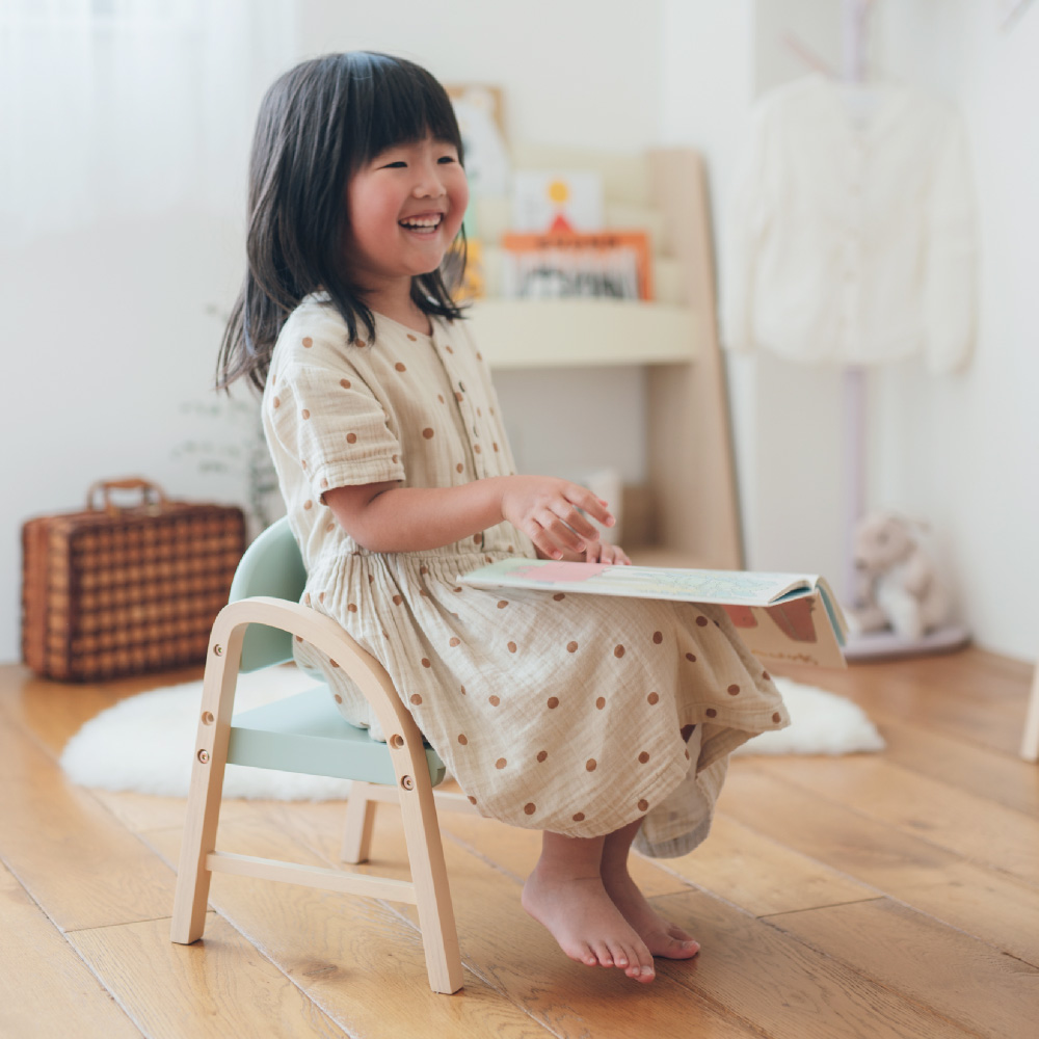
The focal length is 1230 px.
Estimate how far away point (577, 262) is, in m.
2.66
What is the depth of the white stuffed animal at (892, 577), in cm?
249.6
